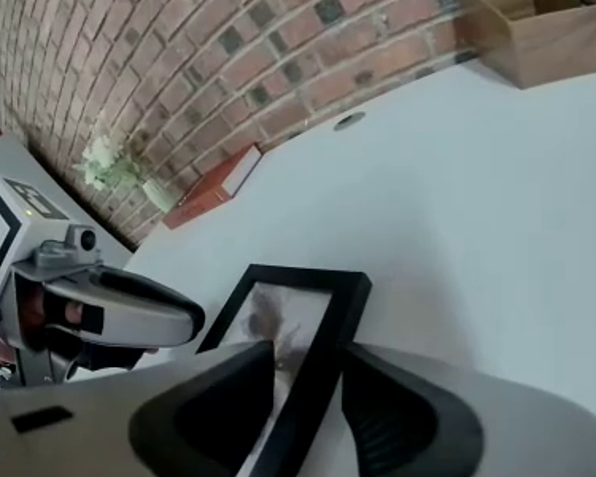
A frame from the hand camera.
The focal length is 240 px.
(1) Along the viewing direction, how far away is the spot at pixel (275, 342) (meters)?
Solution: 0.144
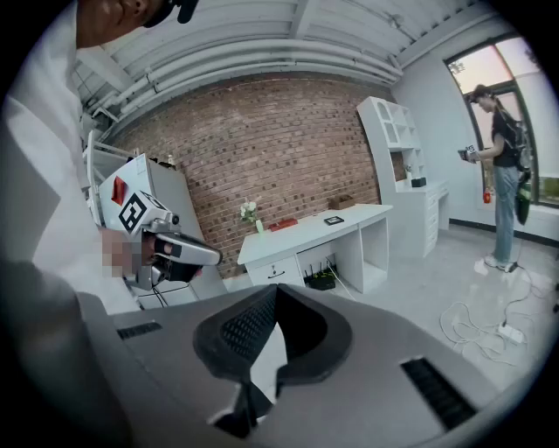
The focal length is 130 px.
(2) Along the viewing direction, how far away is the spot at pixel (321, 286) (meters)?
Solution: 1.254
